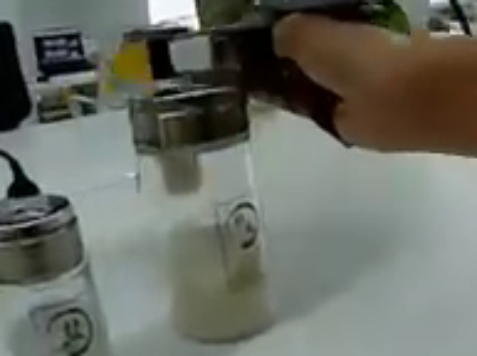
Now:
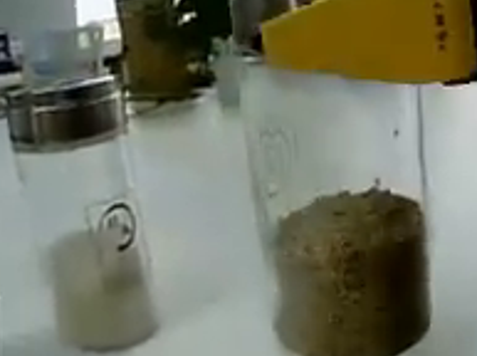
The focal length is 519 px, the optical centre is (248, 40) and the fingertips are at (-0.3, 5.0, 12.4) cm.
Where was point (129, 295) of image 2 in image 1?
[251, 290]
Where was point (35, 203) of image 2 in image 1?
[158, 203]
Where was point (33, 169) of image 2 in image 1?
[157, 170]
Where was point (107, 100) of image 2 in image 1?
[233, 106]
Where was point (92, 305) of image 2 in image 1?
[214, 299]
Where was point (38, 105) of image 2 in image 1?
[163, 111]
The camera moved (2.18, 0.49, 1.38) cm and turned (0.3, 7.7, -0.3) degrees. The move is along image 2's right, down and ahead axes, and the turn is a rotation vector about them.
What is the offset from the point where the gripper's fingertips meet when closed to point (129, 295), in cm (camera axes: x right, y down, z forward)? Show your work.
Match in image 1: (251, 290)
Lens distortion: too large to triangulate
Depth by eye: about 20.7 cm
Right of the camera: about -5.3 cm
Down from the camera: about 11.3 cm
Offset = (right, down, depth) - fingertips = (-5.3, 11.3, 20.7) - (-0.3, 5.0, 12.4) = (-5.0, 6.3, 8.3) cm
Between the fingers? no
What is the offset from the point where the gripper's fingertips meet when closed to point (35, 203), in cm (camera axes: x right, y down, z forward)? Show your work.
Match in image 1: (158, 203)
Lens distortion: too large to triangulate
Depth by eye: about 20.2 cm
Right of the camera: about -9.2 cm
Down from the camera: about 7.0 cm
Offset = (right, down, depth) - fingertips = (-9.2, 7.0, 20.2) - (-0.3, 5.0, 12.4) = (-8.9, 2.0, 7.8) cm
Between the fingers? no
